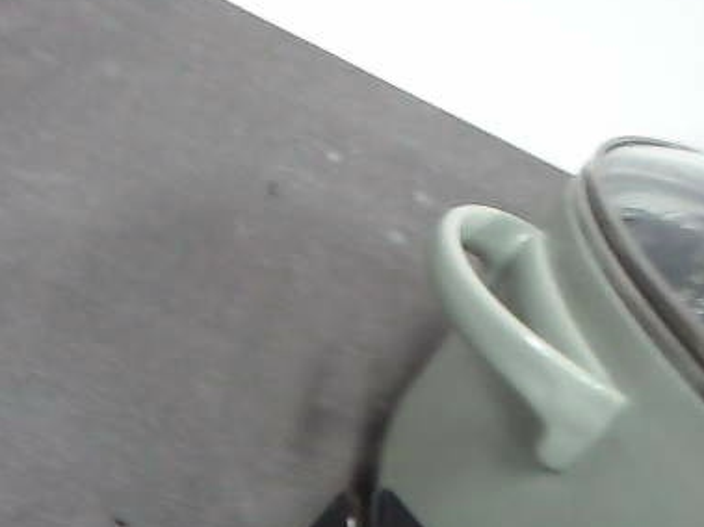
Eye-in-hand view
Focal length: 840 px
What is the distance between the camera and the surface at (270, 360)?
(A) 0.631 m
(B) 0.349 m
(B)

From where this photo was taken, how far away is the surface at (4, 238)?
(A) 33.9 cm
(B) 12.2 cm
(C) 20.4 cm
(A)

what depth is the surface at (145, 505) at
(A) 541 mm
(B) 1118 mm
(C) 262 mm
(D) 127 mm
(C)

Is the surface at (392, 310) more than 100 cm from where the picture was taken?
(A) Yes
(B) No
(B)

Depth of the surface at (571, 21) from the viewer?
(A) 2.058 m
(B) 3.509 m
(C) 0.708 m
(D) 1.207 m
(C)

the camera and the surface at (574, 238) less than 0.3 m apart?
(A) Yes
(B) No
(A)

